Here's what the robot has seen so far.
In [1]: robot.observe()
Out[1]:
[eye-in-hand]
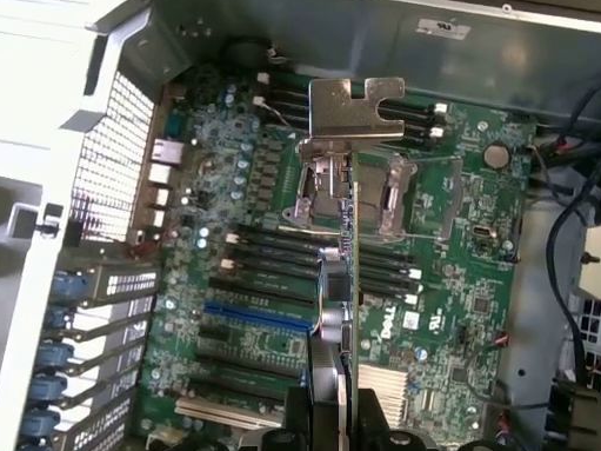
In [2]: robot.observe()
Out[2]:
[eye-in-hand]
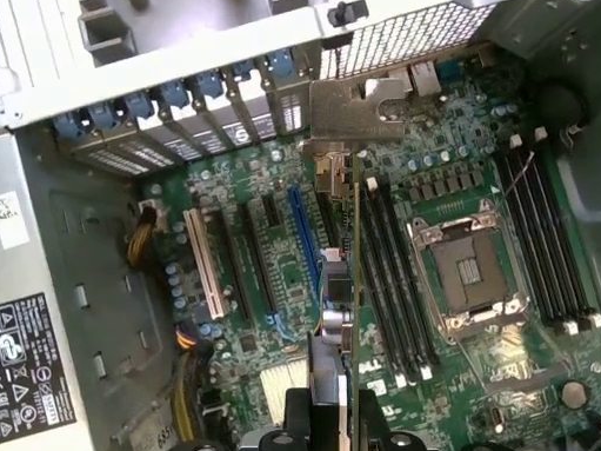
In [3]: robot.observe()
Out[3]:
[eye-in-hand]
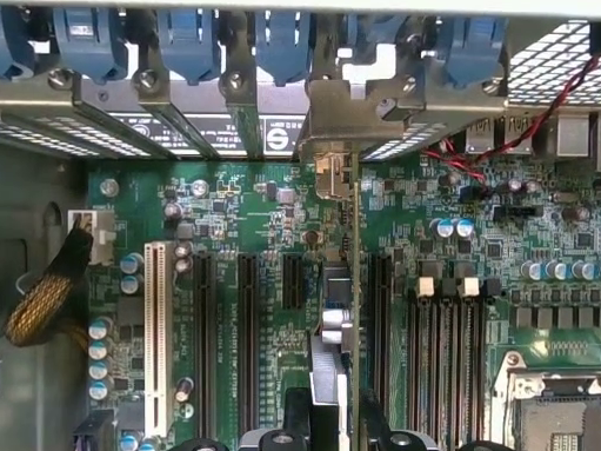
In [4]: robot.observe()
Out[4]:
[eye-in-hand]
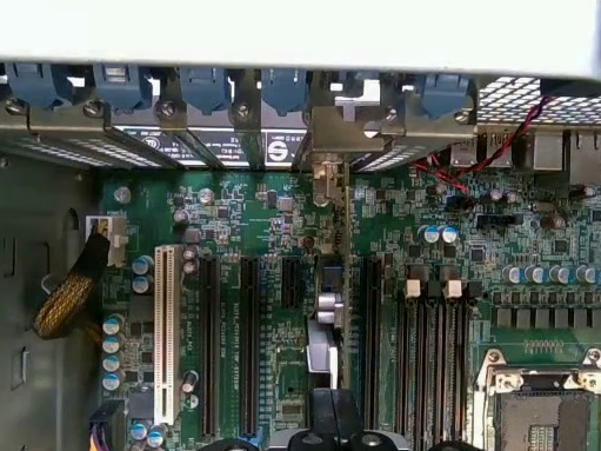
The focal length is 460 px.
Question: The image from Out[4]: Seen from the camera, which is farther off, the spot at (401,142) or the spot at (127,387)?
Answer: spot at (127,387)

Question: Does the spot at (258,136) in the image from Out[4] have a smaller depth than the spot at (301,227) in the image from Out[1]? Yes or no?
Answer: yes

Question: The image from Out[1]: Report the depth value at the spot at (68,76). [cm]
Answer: 43.3

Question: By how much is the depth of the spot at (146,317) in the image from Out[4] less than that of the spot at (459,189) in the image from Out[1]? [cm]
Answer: 14.7

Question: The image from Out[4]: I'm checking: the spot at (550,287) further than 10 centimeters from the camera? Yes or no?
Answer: yes

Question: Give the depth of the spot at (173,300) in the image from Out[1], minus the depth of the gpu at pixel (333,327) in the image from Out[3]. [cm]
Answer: 24.9

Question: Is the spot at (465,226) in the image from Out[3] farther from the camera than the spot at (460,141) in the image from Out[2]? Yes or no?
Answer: no

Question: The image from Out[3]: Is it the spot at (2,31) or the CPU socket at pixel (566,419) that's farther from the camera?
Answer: CPU socket at pixel (566,419)

